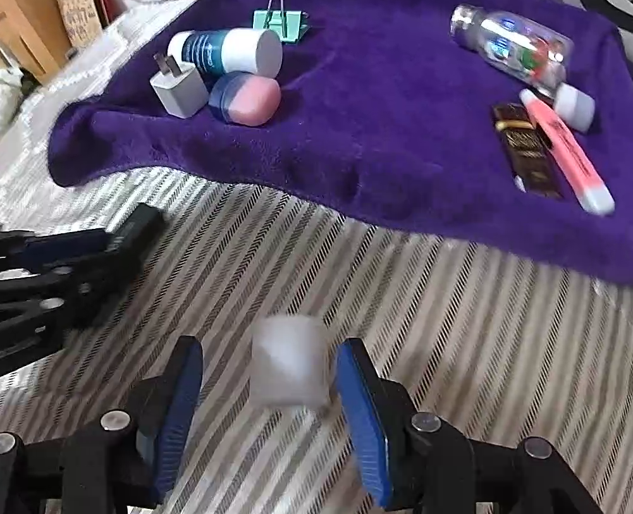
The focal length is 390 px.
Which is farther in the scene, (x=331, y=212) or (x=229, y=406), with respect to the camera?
(x=331, y=212)

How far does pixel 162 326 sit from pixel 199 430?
53mm

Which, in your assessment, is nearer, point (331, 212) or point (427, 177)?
point (427, 177)

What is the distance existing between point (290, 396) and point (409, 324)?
0.189 ft

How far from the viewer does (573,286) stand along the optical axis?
0.15 m

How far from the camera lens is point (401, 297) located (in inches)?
6.33

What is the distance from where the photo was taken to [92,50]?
1.127 ft

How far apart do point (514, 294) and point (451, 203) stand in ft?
0.16

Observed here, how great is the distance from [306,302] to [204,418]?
0.07 metres

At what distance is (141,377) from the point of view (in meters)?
0.16

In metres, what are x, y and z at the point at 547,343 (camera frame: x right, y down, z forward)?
(0.098, 0.036, 0.140)

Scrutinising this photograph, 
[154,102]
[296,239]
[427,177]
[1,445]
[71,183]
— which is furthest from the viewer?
[154,102]

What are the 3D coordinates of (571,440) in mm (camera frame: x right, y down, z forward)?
(105, 73, 119)

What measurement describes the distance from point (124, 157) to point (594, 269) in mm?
266

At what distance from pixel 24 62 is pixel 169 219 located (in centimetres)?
109.9

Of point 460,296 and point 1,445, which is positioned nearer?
point 1,445

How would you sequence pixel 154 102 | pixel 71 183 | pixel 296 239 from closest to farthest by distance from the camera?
pixel 296 239 → pixel 71 183 → pixel 154 102

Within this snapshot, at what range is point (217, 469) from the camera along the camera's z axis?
13.4 cm

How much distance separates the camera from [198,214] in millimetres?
199

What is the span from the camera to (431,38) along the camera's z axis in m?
0.24

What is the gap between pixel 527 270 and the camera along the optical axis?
0.16m

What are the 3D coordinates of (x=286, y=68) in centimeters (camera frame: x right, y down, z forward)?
(-1.7, -12.7, 24.0)

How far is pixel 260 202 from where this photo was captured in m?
0.20
